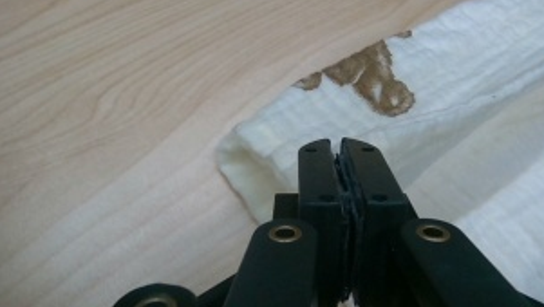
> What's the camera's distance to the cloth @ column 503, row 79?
Roughly 19.1 cm.
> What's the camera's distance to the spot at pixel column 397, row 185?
Roughly 8.6 cm.
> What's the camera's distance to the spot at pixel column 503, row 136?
Roughly 18.0 cm.
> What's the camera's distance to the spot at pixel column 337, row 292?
Roughly 8.2 cm.
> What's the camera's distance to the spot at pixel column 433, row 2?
Roughly 22.6 cm.
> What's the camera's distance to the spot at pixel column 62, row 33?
Roughly 20.9 cm.
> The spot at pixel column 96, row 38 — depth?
Roughly 20.7 cm from the viewpoint.
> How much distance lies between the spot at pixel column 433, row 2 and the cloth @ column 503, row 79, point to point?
They're about 6.6 cm apart.
